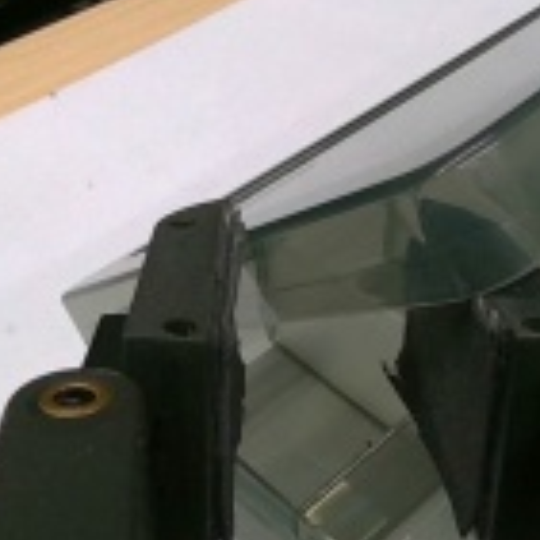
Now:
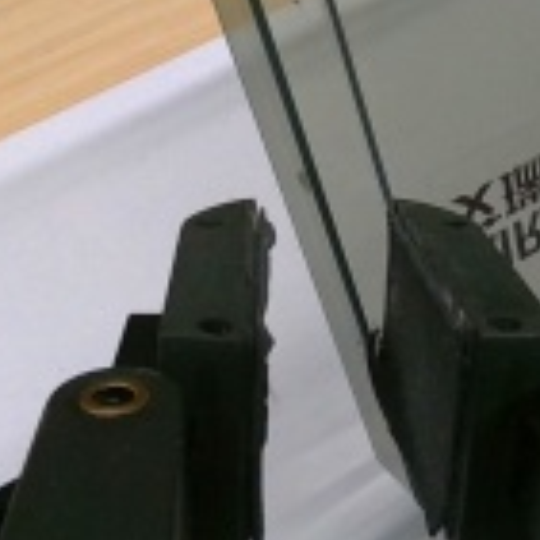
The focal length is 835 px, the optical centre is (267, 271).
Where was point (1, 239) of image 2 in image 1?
out of view
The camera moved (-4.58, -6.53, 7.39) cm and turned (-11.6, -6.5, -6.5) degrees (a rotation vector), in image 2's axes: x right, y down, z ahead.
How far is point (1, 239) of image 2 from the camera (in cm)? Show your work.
Match in image 1: out of view, so can't triangulate
Depth by eye ≈ 20.5 cm
